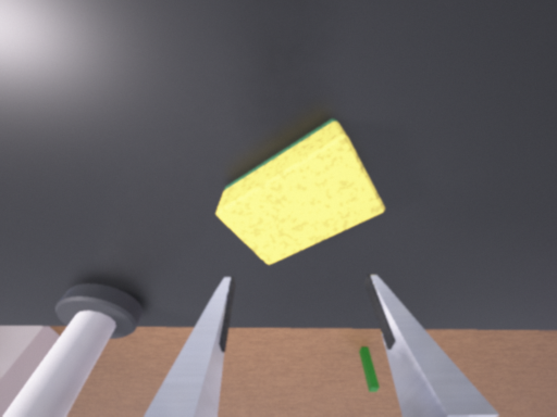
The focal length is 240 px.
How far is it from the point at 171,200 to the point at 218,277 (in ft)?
0.350

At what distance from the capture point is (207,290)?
11.22 inches

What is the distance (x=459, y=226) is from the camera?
0.225m

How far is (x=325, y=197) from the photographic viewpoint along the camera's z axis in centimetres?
16.3

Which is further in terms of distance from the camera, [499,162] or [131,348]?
[131,348]

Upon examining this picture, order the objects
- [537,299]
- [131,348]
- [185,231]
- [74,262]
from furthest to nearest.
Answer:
1. [131,348]
2. [537,299]
3. [74,262]
4. [185,231]

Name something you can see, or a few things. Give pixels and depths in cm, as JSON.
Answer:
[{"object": "sponge", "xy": [300, 196], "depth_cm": 16.3}]

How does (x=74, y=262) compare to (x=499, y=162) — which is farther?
(x=74, y=262)

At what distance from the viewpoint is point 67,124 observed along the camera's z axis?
173mm

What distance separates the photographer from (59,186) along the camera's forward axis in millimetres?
203

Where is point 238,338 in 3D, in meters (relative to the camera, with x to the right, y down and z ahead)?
(-0.348, 1.139, 2.120)

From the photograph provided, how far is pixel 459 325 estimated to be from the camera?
324 mm

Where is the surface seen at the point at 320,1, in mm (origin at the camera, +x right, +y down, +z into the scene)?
(23, -114, 133)

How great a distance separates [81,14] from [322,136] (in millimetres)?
155

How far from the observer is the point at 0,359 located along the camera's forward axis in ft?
5.804

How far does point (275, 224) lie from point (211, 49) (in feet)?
0.389

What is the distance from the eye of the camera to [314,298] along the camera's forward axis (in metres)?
0.292

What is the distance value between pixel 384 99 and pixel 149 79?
155 millimetres
